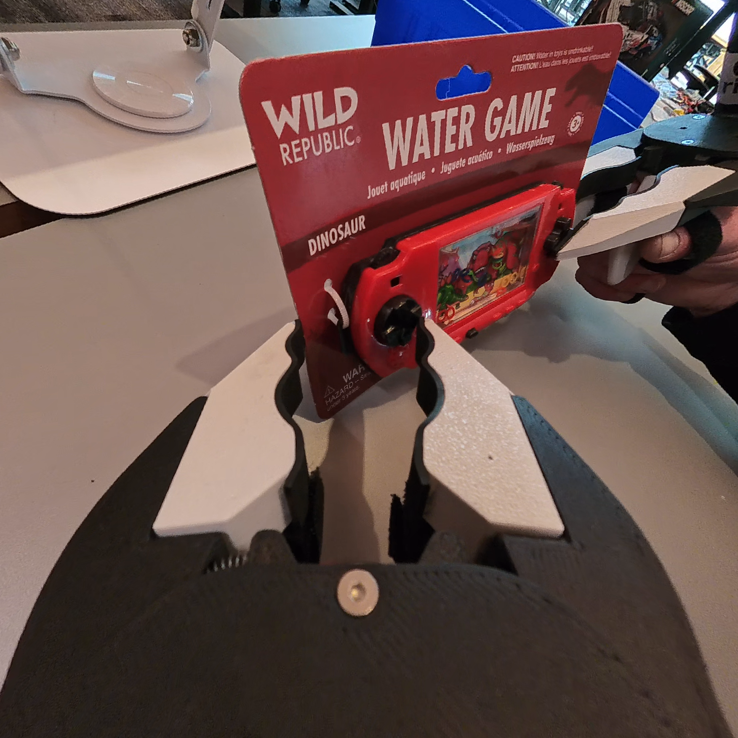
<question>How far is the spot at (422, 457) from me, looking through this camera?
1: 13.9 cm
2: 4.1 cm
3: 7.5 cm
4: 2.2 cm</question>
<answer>3: 7.5 cm</answer>
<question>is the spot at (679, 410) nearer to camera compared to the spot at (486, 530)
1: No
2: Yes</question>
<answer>1: No</answer>
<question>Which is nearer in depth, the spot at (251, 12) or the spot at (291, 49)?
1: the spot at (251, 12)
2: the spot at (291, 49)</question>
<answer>2: the spot at (291, 49)</answer>
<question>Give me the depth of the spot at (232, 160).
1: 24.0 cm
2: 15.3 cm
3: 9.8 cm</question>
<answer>1: 24.0 cm</answer>
